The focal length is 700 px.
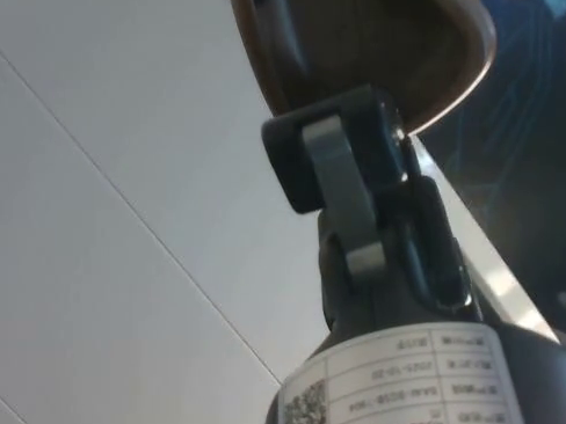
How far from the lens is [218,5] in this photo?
4.102 ft

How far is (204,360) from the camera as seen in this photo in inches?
50.49

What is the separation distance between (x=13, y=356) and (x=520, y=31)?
83.12 inches

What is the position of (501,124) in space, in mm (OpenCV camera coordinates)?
(796, -319, 2590)

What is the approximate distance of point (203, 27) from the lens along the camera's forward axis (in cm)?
124.4

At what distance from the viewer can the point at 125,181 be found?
1.23 m

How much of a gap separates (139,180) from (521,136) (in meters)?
1.79

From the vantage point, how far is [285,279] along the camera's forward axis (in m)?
1.31

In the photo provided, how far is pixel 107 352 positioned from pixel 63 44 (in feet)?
1.75

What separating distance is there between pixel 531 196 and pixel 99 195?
6.186ft

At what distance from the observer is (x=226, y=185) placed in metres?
1.27

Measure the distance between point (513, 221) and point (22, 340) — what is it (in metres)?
1.93

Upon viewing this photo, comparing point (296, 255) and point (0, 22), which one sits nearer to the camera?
point (0, 22)

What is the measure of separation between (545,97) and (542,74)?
8.5cm

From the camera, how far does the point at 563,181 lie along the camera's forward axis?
266.9 centimetres

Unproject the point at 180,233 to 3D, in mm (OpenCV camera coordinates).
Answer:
(-183, 38, 1255)

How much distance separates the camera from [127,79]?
47.71 inches

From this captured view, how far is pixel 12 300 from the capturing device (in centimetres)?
120.1

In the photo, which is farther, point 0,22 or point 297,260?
point 297,260

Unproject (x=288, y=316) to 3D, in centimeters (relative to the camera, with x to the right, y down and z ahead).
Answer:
(1.0, 19.7, 131.8)
